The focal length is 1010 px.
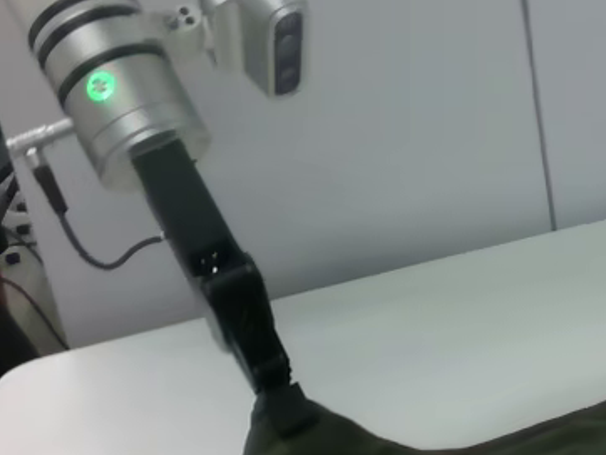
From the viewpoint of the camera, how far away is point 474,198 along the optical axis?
2.630ft

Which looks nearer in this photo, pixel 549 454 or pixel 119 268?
pixel 549 454

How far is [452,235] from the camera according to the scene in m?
0.81

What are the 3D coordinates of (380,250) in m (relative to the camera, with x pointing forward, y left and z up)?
(0.804, -0.062, -0.018)

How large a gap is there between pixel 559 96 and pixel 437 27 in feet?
0.37

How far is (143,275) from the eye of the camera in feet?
2.60

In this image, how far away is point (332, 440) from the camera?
1.695 feet

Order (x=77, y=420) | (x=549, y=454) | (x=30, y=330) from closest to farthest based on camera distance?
1. (x=549, y=454)
2. (x=77, y=420)
3. (x=30, y=330)

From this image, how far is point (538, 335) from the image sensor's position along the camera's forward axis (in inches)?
24.40

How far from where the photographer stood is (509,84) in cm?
78.0

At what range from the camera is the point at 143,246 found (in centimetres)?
78.6

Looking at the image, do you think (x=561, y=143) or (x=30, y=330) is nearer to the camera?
(x=561, y=143)

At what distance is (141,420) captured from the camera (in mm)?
624

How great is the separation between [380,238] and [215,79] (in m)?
0.18

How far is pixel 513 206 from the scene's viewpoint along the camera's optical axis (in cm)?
80.7

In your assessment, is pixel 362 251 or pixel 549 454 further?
pixel 362 251

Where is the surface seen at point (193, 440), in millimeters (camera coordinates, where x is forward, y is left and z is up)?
(584, 62, -121)

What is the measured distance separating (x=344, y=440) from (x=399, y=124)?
32.7 cm

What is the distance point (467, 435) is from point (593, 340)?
12.1 centimetres

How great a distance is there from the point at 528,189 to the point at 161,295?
0.30 metres

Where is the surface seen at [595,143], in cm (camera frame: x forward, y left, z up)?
(80.0, -23.4, 6.8)

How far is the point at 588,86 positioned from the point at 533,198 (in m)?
0.10

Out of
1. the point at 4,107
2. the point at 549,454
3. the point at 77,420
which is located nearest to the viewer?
the point at 549,454
